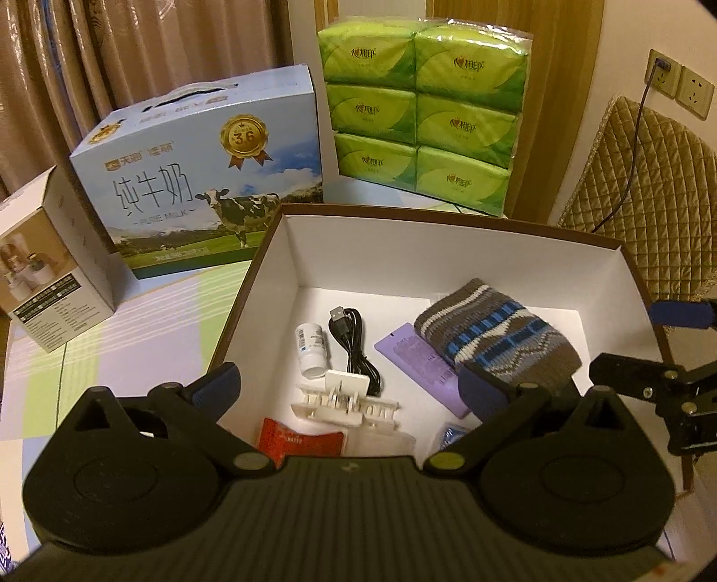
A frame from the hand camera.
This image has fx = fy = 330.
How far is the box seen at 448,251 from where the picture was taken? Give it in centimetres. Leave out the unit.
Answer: 30.0
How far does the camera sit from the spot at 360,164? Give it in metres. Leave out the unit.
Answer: 0.487
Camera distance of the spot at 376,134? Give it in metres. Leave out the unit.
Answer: 0.433
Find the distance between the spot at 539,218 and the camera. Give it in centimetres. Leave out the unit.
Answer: 83.5
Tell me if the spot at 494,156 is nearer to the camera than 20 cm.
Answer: No.
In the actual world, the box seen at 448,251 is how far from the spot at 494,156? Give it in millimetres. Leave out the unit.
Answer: 177
